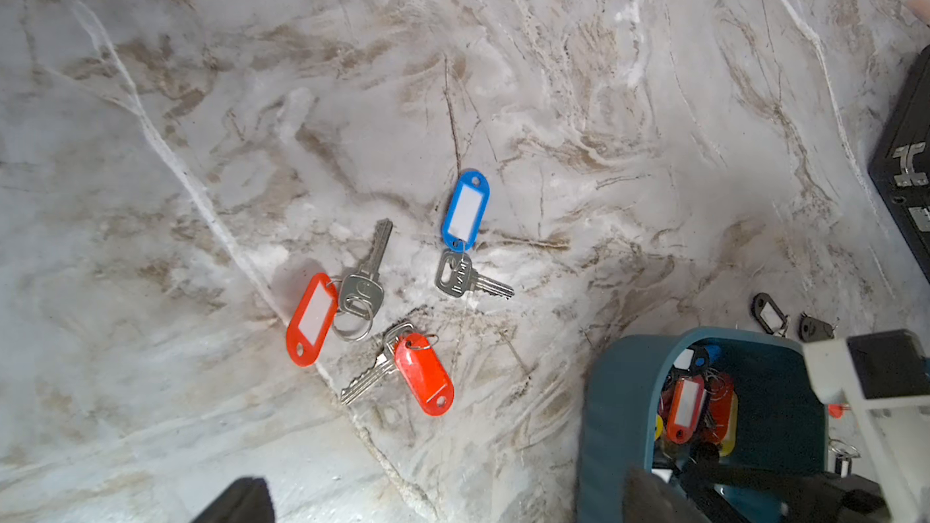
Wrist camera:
If the red tag at (317,308) slid steadily rightward across the picture while the blue tag at (471,195) stayed put, would their side-to-side gap shrink at first?
Answer:
yes
Imagine showing someone this image flipped left-to-right; which object would they see farther right, the red tag at (317,308) or the blue tag at (471,195)?
Answer:
the red tag
